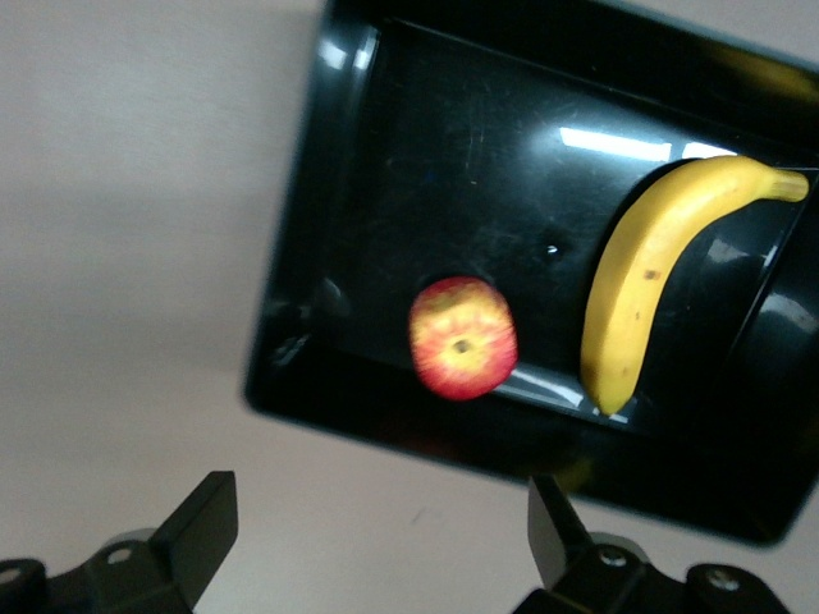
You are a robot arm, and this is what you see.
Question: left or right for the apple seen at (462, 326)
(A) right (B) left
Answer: (A)

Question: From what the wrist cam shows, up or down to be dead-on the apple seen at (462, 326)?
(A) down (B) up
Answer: (B)

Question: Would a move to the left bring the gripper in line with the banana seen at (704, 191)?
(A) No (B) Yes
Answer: (A)

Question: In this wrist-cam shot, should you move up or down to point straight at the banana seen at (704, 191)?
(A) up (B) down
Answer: (A)

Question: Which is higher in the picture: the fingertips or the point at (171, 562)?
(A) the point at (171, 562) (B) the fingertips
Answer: (B)

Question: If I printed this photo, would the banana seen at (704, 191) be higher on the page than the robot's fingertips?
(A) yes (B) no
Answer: (A)

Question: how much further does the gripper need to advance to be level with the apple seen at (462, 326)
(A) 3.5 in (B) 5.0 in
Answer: (B)

